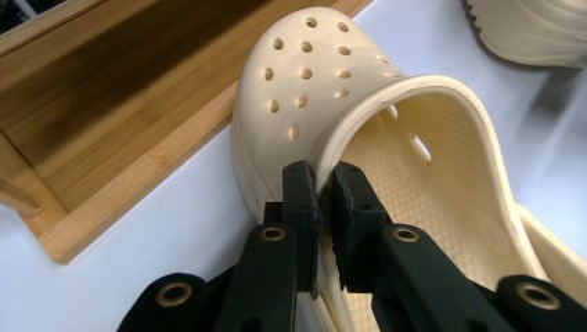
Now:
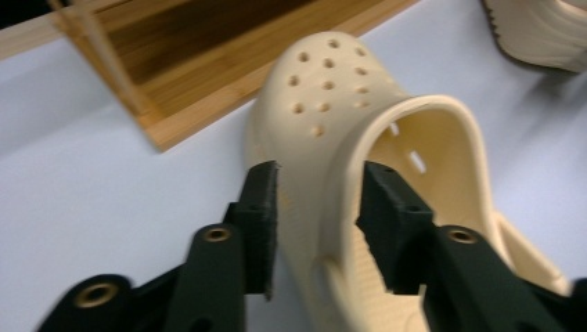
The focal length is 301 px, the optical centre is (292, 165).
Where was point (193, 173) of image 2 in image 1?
[107, 289]
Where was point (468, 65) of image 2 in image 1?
[447, 74]
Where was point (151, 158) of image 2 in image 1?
[54, 273]
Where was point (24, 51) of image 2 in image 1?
out of view
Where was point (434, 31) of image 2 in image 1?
[401, 32]
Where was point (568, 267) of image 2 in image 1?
out of view
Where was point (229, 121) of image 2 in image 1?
[152, 201]
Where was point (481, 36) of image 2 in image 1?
[458, 31]
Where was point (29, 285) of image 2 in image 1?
out of view
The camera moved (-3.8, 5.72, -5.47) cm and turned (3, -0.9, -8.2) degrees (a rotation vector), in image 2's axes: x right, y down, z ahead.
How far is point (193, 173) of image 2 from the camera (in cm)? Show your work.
In image 1: (107, 289)
Lens distortion: small
Corrected for the turn = (107, 289) rotated by (-3, 0.9, 8.2) degrees = (93, 279)
Parallax in y = 279 - 173 = 106 px
Pixels from centre = 279 - 165 = 114 px
Depth = (focal length * move down - pixels from centre * move ahead) / parallax = (301 * 5.72 - 114 * (-5.47)) / 106 = (1721.72 - (-623.58)) / 106 = 2345.3 / 106 = 22.1 cm
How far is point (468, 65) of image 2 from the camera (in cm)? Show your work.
In image 1: (447, 74)
Lens distortion: small
Corrected for the turn = (447, 74) rotated by (-3, 0.9, 8.2) degrees = (461, 113)
Parallax in y = 113 - 65 = 48 px
Pixels from centre = 113 - 165 = -52 px
Depth = (focal length * move down - pixels from centre * move ahead) / parallax = (301 * 5.72 - (-52) * (-5.47)) / 48 = (1721.72 - 284.44) / 48 = 1437.28 / 48 = 29.9 cm
